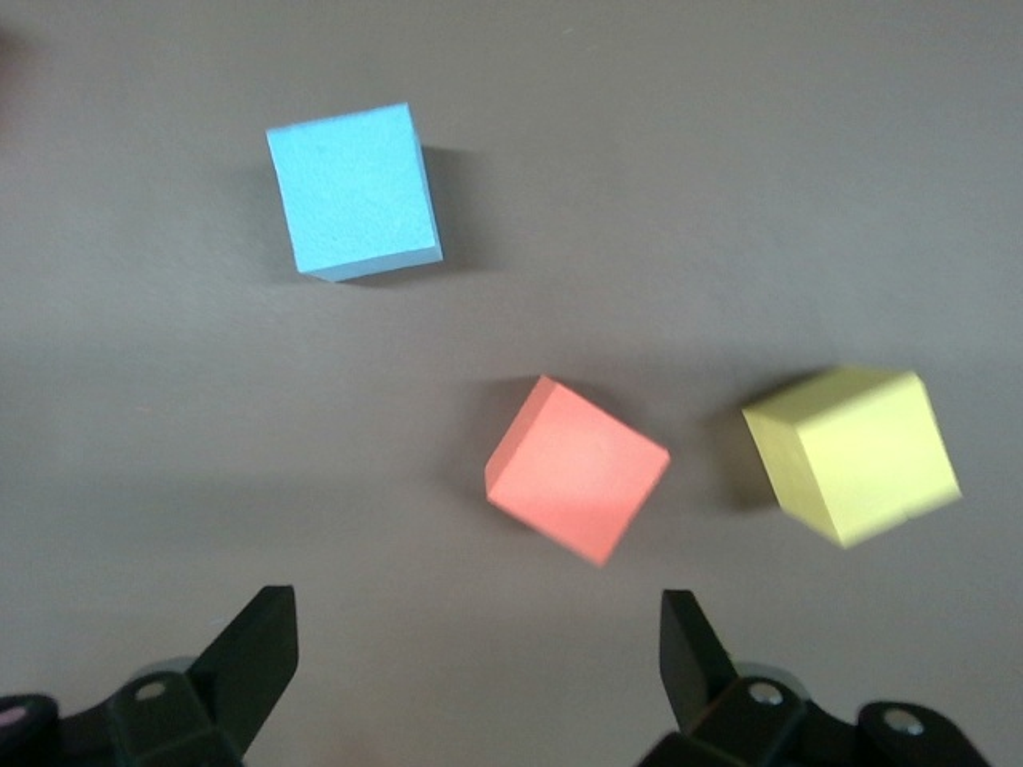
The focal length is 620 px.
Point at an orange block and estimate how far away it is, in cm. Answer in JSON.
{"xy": [576, 470], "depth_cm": 28.2}
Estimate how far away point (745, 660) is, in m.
0.360
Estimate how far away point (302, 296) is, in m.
0.322
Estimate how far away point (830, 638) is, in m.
0.362
